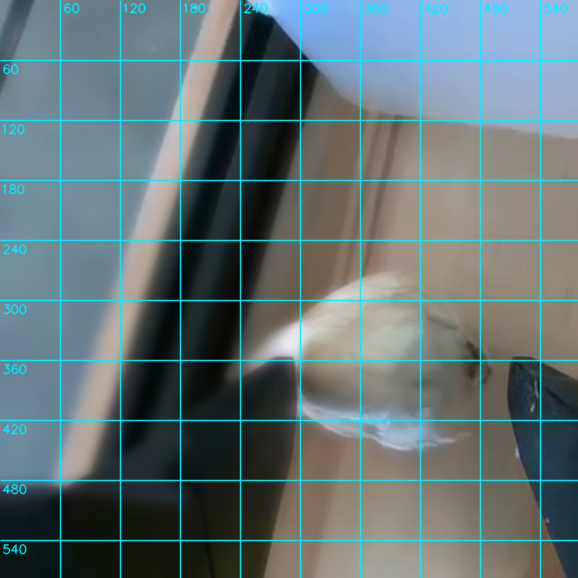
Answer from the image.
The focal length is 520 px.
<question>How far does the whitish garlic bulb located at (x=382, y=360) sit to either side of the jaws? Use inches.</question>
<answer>0.2 inches to the left.</answer>
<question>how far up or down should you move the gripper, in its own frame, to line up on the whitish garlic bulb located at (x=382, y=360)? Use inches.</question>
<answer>0.2 inches up.</answer>
